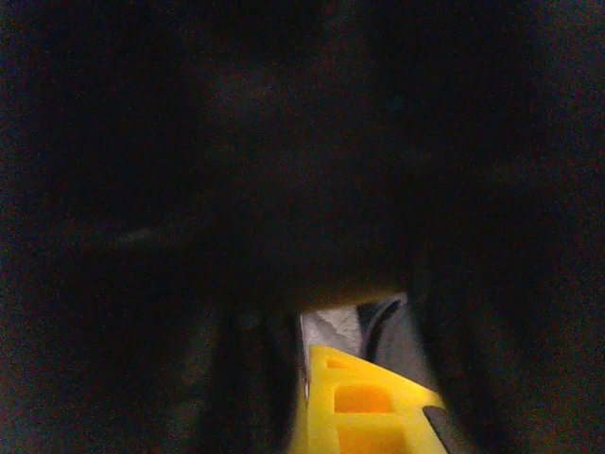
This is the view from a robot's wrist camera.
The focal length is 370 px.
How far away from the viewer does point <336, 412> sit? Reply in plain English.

The camera sees point <336, 412> at a depth of 6.3 cm.

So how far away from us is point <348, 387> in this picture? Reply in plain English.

The estimated depth of point <348, 387> from the camera is 7.2 cm.

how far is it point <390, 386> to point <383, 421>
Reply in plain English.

Between point <390, 386> and point <383, 421>, the distance is 1.2 cm.

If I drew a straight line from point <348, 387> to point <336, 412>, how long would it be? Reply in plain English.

In the real scene, point <348, 387> and point <336, 412> are separated by 1.0 cm, point to point.

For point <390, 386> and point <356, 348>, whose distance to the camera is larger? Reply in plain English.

Of the pair point <390, 386> and point <356, 348>, the one farther out is point <356, 348>.

